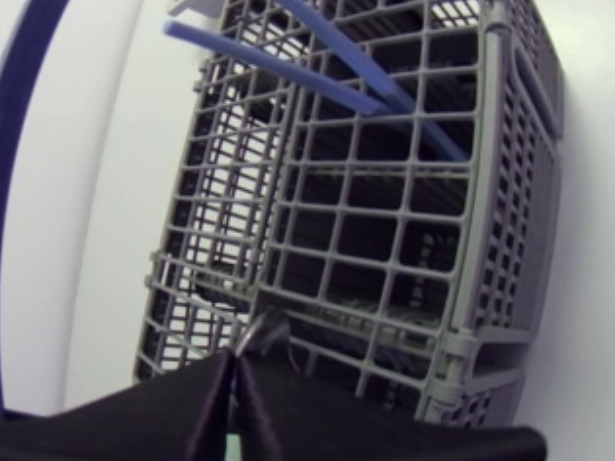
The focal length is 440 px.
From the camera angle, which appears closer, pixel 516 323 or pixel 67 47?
pixel 516 323

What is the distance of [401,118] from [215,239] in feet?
0.274

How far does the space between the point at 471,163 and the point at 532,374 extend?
0.135 m

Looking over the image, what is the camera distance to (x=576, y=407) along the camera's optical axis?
0.549 feet

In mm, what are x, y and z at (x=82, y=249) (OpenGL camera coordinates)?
(-336, -27, -604)

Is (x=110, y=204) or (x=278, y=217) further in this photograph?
(x=110, y=204)

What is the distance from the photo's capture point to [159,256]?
19.1 centimetres

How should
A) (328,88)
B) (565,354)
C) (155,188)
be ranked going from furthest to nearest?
1. (155,188)
2. (565,354)
3. (328,88)

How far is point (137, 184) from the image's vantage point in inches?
19.87

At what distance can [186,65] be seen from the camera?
49.1 cm

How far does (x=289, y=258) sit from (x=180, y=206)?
0.077 metres

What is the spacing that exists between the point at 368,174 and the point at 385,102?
0.080 ft

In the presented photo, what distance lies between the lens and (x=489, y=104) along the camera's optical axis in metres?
0.108

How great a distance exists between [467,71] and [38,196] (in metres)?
0.619

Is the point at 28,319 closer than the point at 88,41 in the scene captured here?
Yes

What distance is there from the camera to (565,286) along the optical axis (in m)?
0.187

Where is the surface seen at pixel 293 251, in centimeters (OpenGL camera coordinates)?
(-0.4, -0.7, -14.1)

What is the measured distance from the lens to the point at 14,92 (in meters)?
0.082

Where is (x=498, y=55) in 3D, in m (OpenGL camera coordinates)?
(0.055, 0.048, -0.109)

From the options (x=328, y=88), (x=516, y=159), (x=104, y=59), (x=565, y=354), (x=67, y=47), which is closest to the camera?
(x=328, y=88)

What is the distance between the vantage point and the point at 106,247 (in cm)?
53.3

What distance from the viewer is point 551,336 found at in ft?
0.608

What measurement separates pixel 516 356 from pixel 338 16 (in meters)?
0.166
